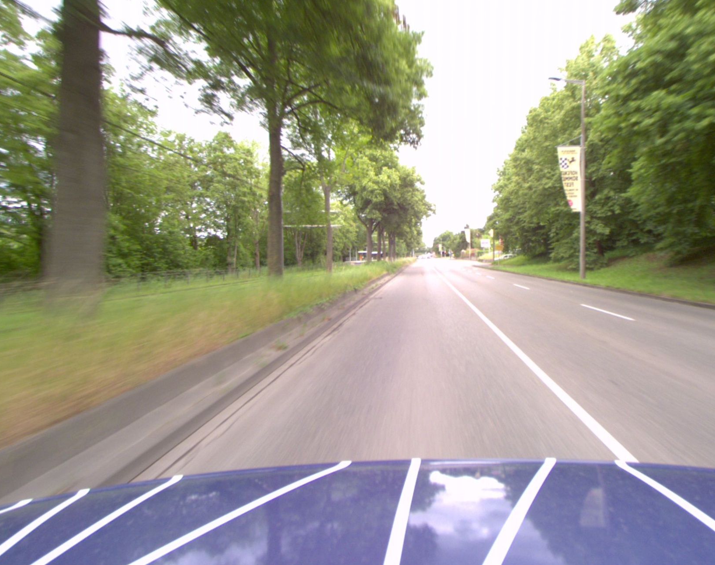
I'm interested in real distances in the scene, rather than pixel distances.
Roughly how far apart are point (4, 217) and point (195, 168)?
53.6ft

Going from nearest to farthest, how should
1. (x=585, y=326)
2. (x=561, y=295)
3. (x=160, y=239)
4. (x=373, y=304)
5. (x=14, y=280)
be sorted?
1. (x=585, y=326)
2. (x=373, y=304)
3. (x=561, y=295)
4. (x=14, y=280)
5. (x=160, y=239)

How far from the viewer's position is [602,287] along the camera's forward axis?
16.7 meters

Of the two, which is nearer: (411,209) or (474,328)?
(474,328)

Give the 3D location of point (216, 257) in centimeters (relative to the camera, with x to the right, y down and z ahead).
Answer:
(-1294, -246, 4025)

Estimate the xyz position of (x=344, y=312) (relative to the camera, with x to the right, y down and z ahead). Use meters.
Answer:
(-0.28, 0.84, 11.56)

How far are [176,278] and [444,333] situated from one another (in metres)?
27.6

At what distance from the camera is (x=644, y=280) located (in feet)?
55.6

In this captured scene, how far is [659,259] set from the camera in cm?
1761

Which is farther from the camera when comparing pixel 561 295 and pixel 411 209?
pixel 411 209

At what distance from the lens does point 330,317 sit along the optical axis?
10.6m

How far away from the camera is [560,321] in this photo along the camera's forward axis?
9271mm

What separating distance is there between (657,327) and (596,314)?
212 centimetres

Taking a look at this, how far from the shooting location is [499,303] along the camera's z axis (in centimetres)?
1318

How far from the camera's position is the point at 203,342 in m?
5.62

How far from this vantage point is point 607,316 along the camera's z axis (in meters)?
9.94

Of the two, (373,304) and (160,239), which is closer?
(373,304)

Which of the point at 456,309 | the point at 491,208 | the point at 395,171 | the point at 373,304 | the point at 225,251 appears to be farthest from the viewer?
the point at 491,208

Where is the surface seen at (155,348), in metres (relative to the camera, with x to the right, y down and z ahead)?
(-2.05, 0.68, 4.58)

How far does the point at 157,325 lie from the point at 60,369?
1.62 meters

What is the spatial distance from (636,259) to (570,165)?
805 centimetres

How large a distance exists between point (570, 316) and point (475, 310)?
2781 millimetres

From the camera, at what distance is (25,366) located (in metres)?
3.41
